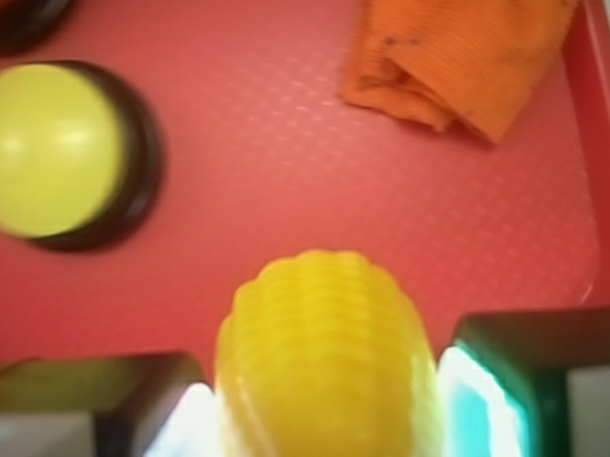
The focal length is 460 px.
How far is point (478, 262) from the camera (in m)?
0.216
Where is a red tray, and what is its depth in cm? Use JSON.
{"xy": [221, 0], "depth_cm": 21.0}
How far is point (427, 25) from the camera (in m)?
0.181
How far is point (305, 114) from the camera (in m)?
0.213
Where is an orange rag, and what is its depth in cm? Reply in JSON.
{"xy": [468, 7], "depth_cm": 17.7}
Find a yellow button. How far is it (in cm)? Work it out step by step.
Pixel: (37, 138)
Edge pixels: (39, 65), (39, 237)
Apparent size = 237 - 65 = 172 px
Physical size ≈ 7.0 cm
Distance from the camera = focal length × physical size / apparent size = 460 × 7.0 / 172 = 18.7 cm
